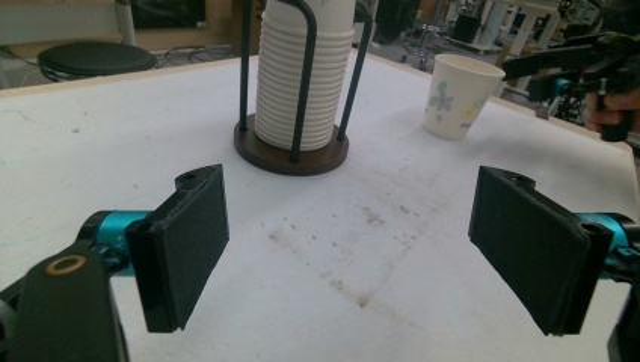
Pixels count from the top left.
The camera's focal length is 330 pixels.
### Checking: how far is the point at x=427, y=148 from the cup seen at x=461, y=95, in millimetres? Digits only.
65

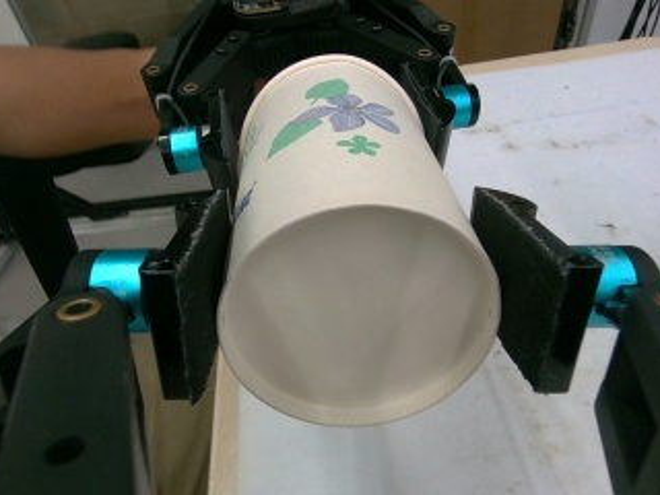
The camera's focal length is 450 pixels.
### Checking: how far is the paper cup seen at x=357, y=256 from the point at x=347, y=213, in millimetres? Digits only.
9

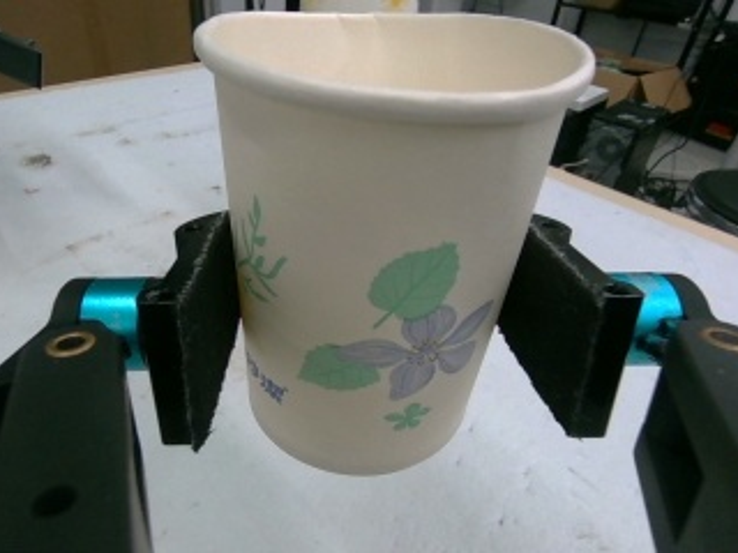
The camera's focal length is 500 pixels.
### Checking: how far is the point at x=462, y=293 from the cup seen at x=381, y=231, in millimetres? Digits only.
20

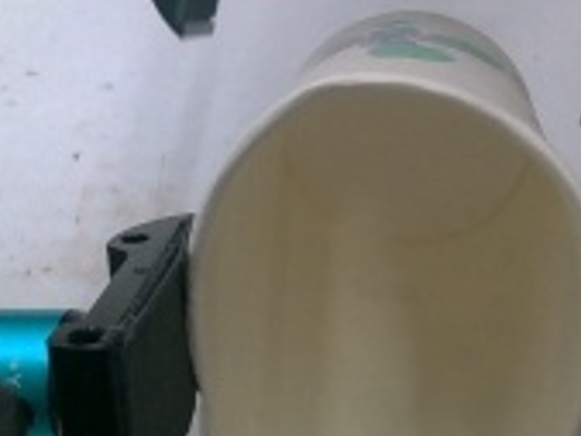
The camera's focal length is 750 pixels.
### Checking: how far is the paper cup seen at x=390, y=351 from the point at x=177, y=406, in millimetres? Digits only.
37

